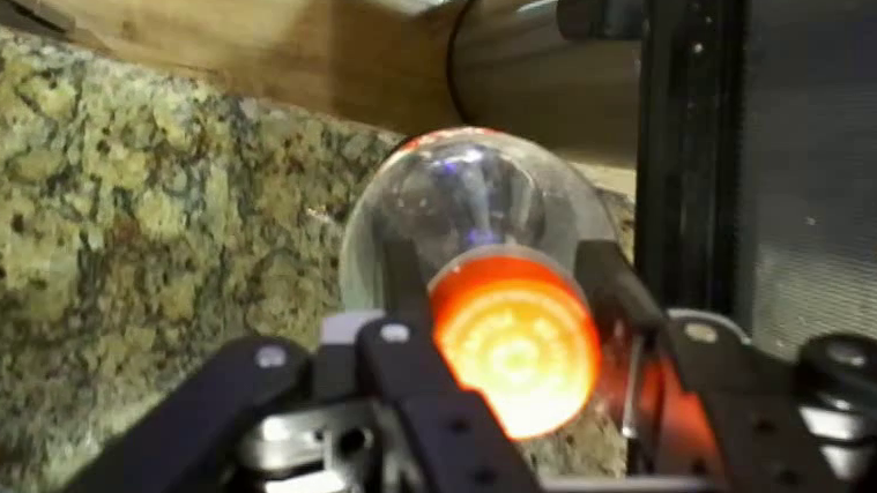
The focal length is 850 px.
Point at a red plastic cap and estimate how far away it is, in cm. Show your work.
Position in the image: (519, 353)
Opposite edges: (469, 257), (570, 422)
Apparent span = √((570 - 469)² + (422 - 257)²) = 193 px
Physical span ≈ 3.4 cm
Depth = focal length × physical span / apparent span = 850 × 3.4 / 193 = 15.0 cm
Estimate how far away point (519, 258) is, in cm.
15.7
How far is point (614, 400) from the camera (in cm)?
14.7
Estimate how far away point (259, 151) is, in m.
0.43
